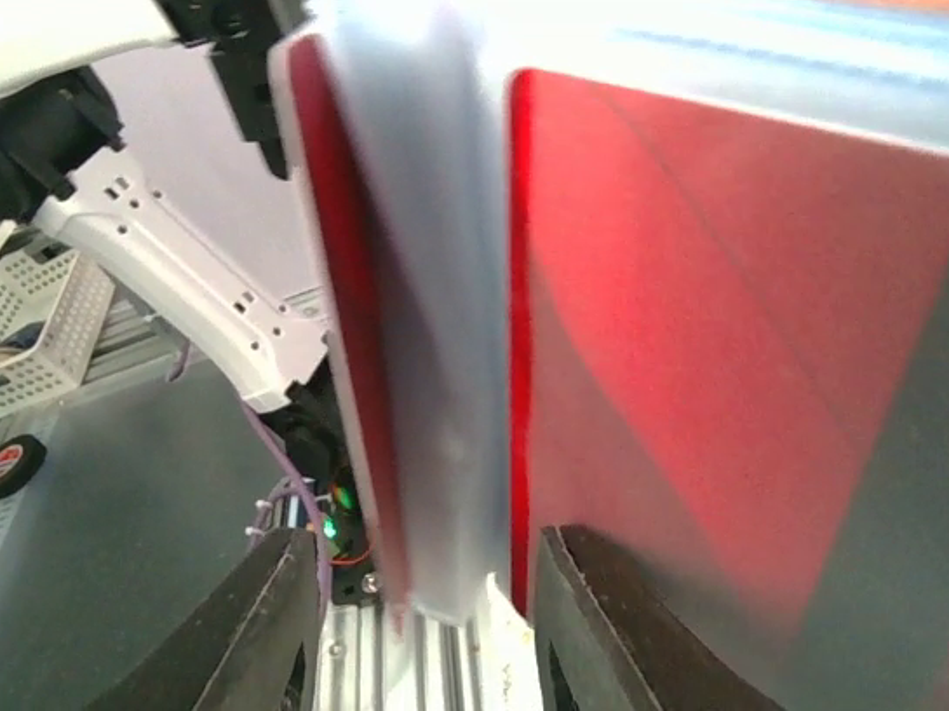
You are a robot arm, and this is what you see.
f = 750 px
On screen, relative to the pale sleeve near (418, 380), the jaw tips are lower.
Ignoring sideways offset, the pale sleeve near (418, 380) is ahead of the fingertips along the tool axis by 1.8 cm.
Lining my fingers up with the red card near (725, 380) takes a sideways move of 3.1 cm to the right.
